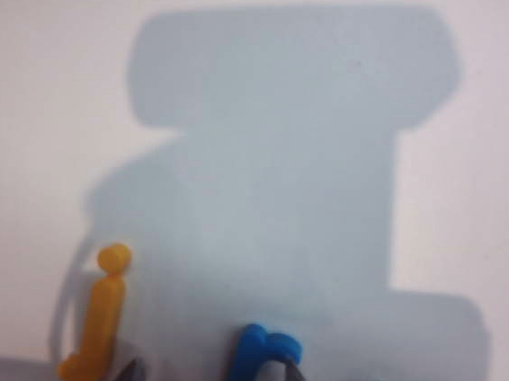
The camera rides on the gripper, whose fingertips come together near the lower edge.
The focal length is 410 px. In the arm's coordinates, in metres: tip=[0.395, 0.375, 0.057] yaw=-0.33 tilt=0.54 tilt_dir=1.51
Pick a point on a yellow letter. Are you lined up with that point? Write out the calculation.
Yellow letter: pixel (102, 318)
Spot straight below the gripper: (227, 344)
Offset right in the picture ≈ -0.033 m
Offset up in the picture ≈ 0.007 m
Picture right, in the arm's axes = (cos(yaw), sin(yaw)) = (cos(-0.33), sin(-0.33)) = (0.946, -0.324)
Picture up, in the arm's axes = (-sin(yaw), cos(yaw)) = (0.324, 0.946)
Move = offset right × picture right + offset up × picture up = -0.033 × (0.946, -0.324) + 0.007 × (0.324, 0.946) = (-0.029, 0.017) m
New position = tip + move = (0.395, 0.375) + (-0.029, 0.017) = (0.366, 0.392) m
Length of the move = √((-0.029)² + 0.017²) = 0.034 m
Lined up (within 0.02 m)? 0.034 ≥ 0.02, so no
